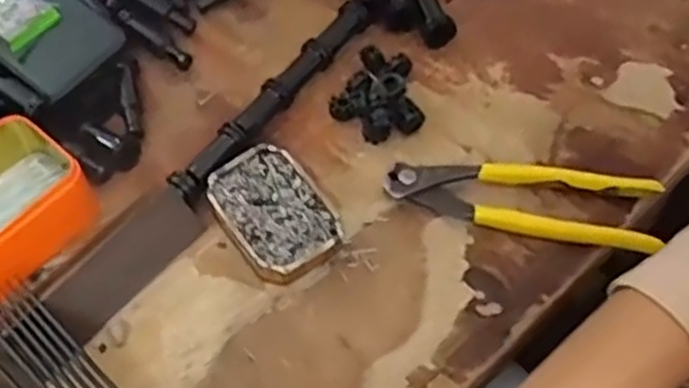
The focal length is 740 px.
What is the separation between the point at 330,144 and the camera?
1.642 feet

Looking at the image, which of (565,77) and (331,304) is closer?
(331,304)

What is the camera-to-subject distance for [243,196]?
464 millimetres

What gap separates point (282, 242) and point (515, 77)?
202 mm

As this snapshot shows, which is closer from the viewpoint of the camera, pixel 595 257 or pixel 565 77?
pixel 595 257

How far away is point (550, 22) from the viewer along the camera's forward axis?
55.0 centimetres

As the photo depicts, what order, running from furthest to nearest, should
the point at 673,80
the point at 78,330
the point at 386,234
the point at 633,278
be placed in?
the point at 673,80 > the point at 386,234 > the point at 78,330 > the point at 633,278

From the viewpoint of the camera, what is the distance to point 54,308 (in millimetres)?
417

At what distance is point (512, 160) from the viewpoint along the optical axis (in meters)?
0.49

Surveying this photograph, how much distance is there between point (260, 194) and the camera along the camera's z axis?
0.47 metres

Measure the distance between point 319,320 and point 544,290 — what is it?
0.13m

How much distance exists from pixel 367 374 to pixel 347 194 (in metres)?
0.12

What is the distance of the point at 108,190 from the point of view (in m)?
0.49

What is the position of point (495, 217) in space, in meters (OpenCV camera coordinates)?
(0.091, 0.015, 0.458)

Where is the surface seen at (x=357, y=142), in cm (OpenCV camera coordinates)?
(0.7, -3.5, 49.9)

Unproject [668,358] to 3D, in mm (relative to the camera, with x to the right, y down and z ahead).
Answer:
(142, 73, 338)

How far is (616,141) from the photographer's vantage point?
1.617 feet

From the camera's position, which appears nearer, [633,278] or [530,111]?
[633,278]

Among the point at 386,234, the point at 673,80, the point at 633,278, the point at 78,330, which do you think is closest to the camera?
the point at 633,278

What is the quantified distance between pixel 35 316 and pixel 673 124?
0.41m

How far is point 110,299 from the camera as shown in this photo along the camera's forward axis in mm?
435

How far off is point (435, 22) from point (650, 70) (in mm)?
147

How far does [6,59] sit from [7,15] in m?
0.03
